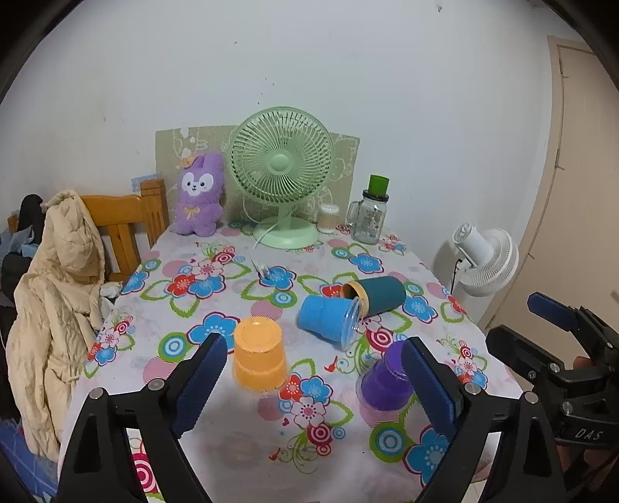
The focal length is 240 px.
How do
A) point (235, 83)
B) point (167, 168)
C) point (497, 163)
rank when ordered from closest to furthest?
point (235, 83) < point (167, 168) < point (497, 163)

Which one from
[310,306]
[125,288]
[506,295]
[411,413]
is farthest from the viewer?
[506,295]

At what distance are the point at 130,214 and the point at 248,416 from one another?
0.662 m

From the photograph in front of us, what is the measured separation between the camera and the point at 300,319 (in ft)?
1.125

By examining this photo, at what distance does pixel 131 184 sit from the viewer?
541 mm

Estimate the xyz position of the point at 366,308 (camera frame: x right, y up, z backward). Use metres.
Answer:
(0.086, -0.061, -0.365)

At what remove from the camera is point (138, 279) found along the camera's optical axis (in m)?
0.399

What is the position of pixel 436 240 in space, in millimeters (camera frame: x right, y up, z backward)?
(507, 122, -868)

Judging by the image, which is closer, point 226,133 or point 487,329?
point 226,133

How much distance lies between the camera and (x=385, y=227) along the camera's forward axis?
0.790m

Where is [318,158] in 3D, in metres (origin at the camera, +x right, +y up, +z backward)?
(0.013, 0.221, -0.435)

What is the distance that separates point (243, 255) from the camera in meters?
0.524

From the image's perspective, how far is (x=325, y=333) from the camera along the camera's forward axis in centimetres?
32.5

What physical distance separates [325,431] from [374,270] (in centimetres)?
38.1

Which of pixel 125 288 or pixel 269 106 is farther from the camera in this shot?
pixel 269 106

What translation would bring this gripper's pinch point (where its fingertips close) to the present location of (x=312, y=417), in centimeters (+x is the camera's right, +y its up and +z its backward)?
(0.2, -13.8, -11.0)

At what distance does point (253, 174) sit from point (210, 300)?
10.12 inches

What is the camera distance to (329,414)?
9.68 inches

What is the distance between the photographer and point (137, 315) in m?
0.321

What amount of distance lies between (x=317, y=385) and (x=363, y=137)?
2.141 ft

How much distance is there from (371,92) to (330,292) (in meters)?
0.581

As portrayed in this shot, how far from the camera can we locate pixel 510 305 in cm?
98.4

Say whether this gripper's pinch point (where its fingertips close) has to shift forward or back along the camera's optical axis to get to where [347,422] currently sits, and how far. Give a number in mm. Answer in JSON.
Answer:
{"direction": "forward", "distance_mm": 108}

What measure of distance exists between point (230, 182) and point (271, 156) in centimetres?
26.2

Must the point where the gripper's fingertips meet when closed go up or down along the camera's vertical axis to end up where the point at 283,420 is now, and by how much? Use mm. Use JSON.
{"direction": "down", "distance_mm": 139}

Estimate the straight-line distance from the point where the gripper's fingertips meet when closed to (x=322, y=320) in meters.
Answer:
0.194

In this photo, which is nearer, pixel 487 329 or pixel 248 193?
pixel 248 193
